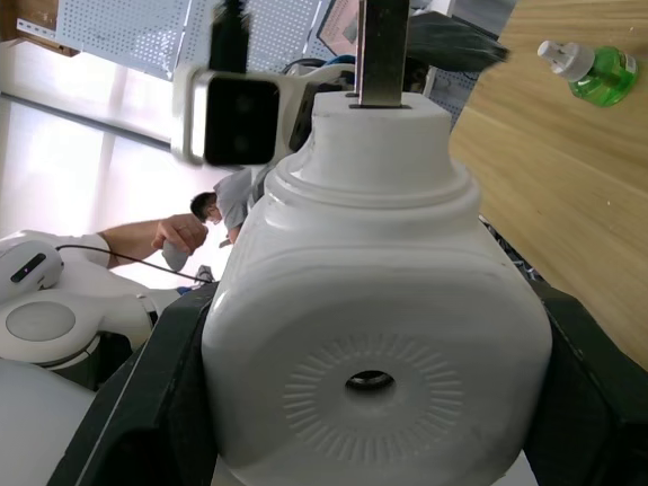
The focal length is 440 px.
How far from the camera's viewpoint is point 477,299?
6.4cm

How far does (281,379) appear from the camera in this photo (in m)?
0.070

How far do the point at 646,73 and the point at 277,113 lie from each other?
362 mm

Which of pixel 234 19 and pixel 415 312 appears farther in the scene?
pixel 234 19

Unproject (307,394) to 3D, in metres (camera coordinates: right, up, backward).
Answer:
(-0.003, -0.025, -0.073)

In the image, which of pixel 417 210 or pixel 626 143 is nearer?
pixel 417 210

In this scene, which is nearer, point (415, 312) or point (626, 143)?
point (415, 312)

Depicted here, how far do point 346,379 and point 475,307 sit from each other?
0.078 ft

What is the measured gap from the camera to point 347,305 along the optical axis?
2.48 inches

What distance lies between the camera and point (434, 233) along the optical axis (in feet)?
0.225

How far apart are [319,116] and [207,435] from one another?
0.183 feet

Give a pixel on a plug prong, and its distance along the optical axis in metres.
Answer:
[383,46], 0.072 metres

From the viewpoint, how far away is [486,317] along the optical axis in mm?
65

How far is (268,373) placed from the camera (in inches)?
2.72

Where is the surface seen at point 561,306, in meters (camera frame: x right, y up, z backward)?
(0.042, -0.011, -0.077)

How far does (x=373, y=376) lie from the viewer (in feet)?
0.251

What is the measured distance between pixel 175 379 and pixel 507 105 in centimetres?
61.3

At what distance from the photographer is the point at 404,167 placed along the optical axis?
6.8 cm
